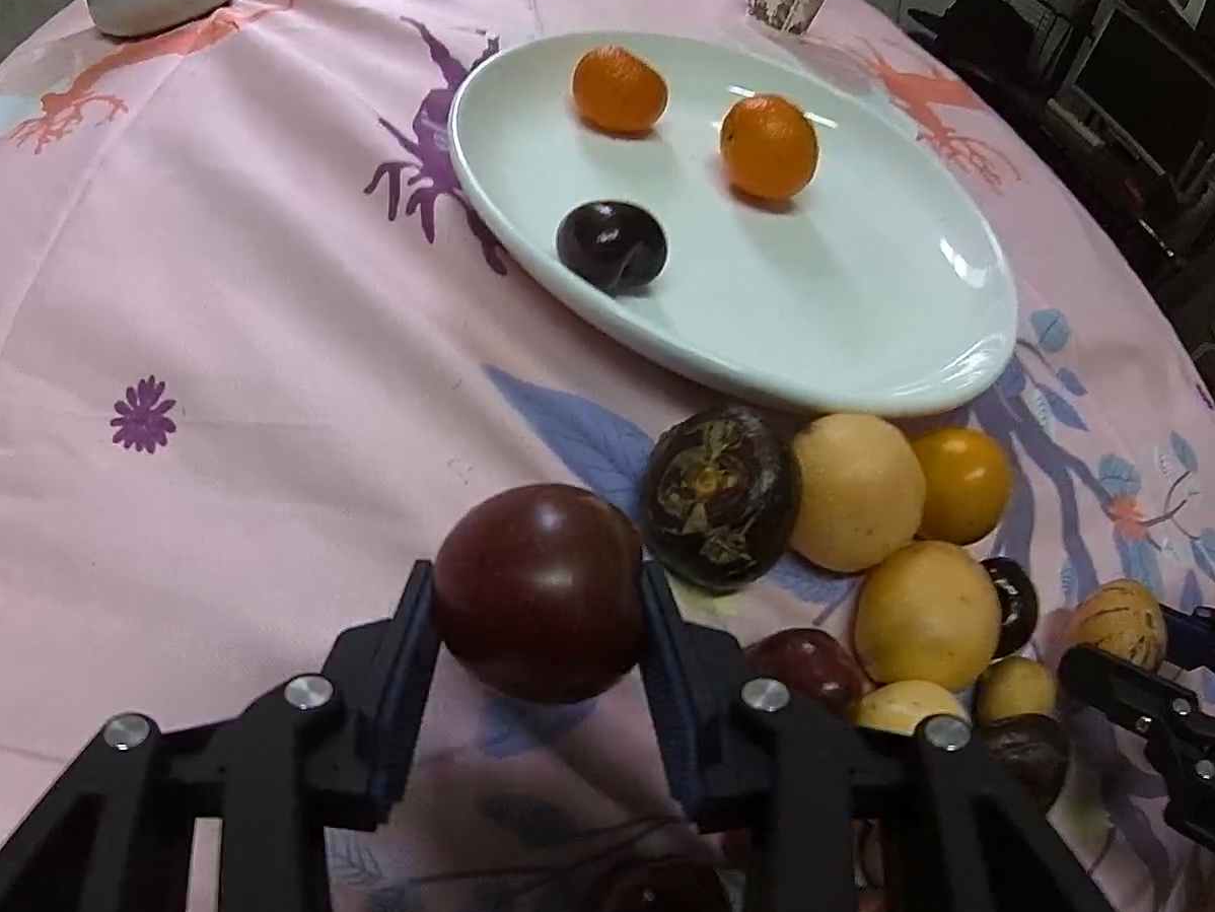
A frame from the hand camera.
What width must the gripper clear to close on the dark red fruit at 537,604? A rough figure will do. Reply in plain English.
The dark red fruit at 537,604 measures 4 centimeters across.
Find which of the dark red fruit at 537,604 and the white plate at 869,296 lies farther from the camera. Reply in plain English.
Of the dark red fruit at 537,604 and the white plate at 869,296, the camera is farther from the white plate.
